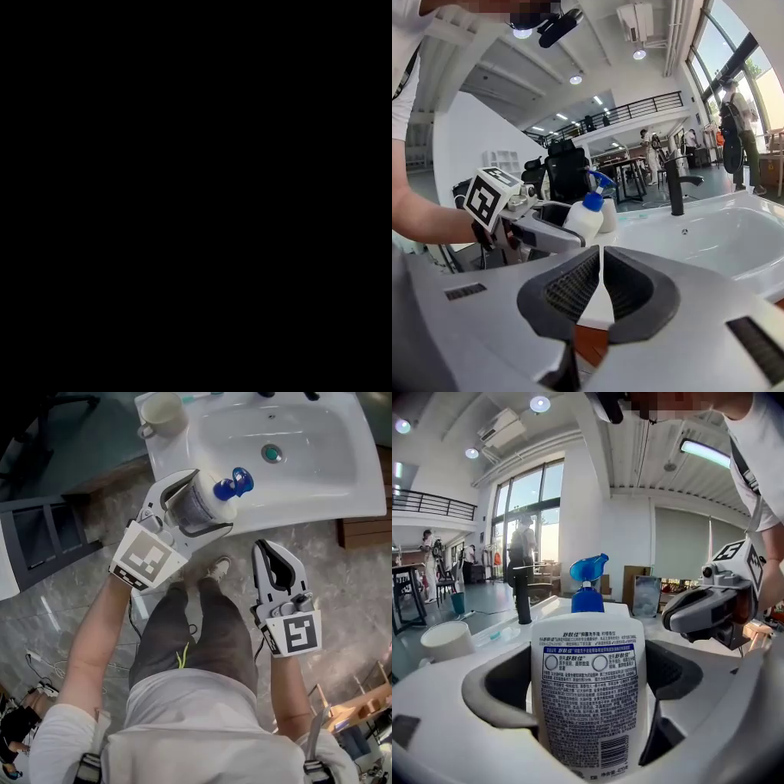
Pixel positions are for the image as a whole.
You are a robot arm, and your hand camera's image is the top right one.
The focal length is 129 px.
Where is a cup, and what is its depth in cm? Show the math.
Location: (608, 211)
Edge pixels: (608, 198), (608, 232)
Size in pixels = 232 − 198 = 34 px
Actual size ≈ 11.1 cm
Distance = focal length × actual size / size in pixels = 129 × 11.1 / 34 = 42.1 cm
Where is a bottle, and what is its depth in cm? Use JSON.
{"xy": [587, 209], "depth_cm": 18.6}
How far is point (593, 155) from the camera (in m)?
7.86
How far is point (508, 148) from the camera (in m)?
3.46
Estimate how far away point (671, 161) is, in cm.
36.9
